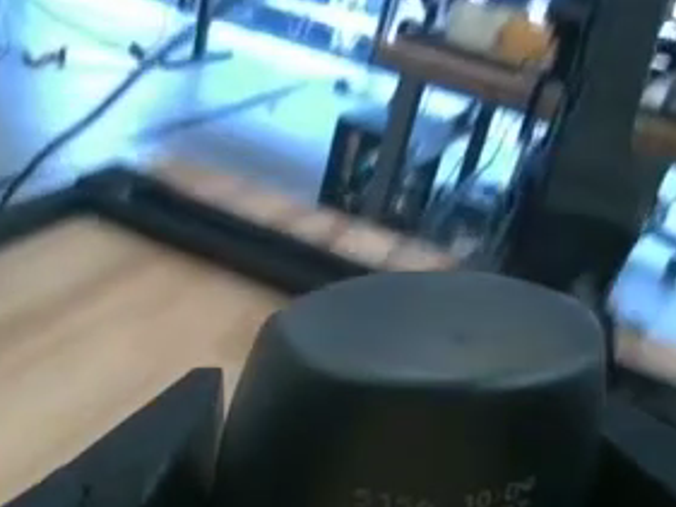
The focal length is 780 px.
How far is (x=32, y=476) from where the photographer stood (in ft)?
1.232

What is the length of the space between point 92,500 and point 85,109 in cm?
372.5

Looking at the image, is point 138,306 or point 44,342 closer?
point 44,342

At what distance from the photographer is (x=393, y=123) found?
1960 millimetres

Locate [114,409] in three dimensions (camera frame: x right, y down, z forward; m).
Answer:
(-0.127, 0.089, 0.436)

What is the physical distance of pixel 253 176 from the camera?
320.6cm

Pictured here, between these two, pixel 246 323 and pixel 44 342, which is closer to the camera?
pixel 44 342

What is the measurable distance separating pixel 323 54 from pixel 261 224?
4.079m

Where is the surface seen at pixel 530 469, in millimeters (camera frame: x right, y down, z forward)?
(17, 20, 70)

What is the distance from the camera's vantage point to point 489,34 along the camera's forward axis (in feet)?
6.595

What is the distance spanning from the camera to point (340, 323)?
76 mm

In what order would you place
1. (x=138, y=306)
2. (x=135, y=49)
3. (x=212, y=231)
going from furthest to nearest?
(x=135, y=49)
(x=212, y=231)
(x=138, y=306)

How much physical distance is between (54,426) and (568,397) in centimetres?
39.0

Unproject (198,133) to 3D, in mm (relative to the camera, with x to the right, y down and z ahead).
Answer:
(-635, -544, 3535)

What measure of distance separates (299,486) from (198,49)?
16.048ft

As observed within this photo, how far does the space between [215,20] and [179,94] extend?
36.36 inches

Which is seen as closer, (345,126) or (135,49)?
(345,126)

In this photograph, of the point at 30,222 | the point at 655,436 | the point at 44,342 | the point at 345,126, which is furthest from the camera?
the point at 345,126

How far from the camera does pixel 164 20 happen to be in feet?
16.066

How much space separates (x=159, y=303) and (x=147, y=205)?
0.449ft

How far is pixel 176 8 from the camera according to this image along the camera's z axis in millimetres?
4867

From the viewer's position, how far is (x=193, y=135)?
11.433ft

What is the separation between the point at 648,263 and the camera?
10.064 feet
